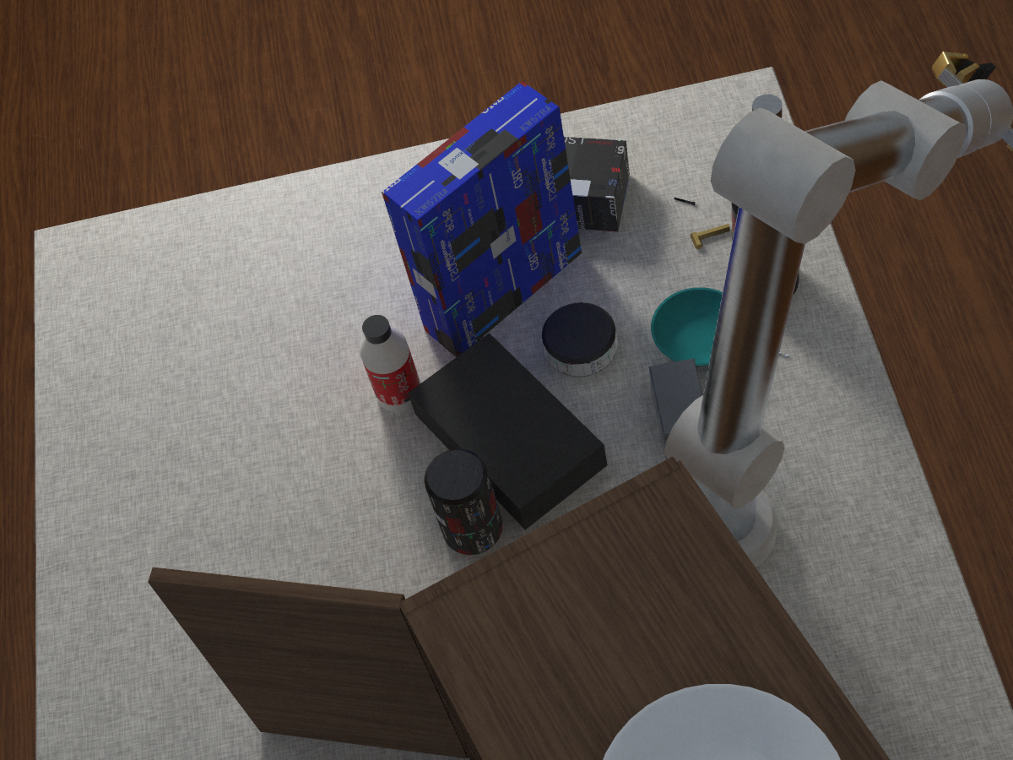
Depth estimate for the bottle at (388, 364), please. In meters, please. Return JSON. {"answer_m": 1.73}
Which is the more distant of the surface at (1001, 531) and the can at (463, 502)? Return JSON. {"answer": "surface at (1001, 531)"}
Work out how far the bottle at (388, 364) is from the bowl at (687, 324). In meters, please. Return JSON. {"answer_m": 0.35}
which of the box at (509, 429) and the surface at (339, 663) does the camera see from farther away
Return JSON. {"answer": "box at (509, 429)"}
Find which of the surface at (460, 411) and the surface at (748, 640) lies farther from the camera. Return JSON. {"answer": "surface at (460, 411)"}
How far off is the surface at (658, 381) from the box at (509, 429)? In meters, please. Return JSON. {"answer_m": 0.17}
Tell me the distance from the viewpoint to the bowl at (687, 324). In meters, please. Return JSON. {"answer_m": 1.81}
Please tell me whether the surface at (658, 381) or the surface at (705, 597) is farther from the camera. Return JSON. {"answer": "surface at (658, 381)"}
